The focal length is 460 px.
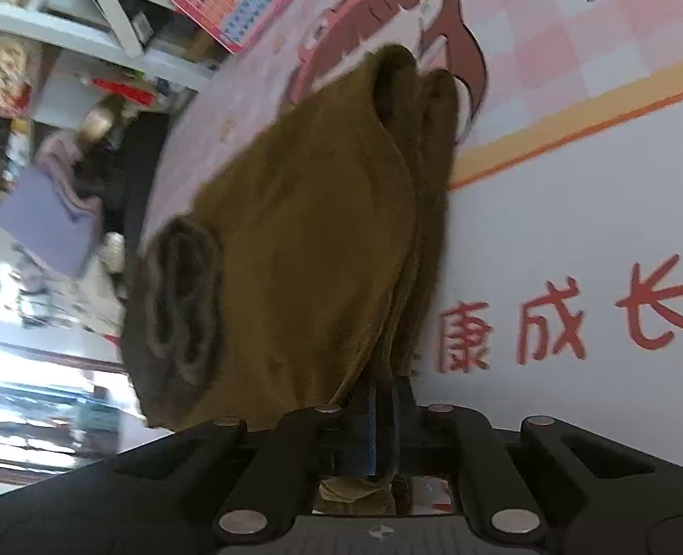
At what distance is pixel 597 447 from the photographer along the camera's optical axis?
0.072 m

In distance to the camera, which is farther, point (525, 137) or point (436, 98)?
point (436, 98)

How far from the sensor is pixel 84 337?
8.301 feet

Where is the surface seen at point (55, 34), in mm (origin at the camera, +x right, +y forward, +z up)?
(-414, 500, 341)

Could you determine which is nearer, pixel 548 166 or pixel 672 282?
pixel 672 282

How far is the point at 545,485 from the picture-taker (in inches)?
2.74

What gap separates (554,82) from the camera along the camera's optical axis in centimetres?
15.6

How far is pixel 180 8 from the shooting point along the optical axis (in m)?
0.475

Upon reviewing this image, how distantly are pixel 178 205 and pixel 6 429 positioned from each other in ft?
9.687

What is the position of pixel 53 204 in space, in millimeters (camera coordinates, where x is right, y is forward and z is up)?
(-533, 729, 134)

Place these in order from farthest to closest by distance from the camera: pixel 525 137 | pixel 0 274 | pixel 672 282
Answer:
pixel 0 274 > pixel 525 137 > pixel 672 282

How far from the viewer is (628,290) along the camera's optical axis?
0.121m

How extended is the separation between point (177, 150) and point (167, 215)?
4.75 inches

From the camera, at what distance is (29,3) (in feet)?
1.510

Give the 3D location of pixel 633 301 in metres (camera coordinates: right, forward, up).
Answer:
(0.087, 0.119, -0.007)

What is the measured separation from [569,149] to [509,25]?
0.078 m

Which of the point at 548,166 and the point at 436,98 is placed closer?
the point at 548,166

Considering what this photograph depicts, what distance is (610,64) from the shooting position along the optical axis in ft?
0.444

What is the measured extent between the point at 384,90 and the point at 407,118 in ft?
0.052

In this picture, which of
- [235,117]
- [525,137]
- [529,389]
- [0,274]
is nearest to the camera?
[529,389]

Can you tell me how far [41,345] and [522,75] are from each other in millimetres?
2955

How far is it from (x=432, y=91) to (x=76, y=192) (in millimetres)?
732

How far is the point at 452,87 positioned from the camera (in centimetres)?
19.5
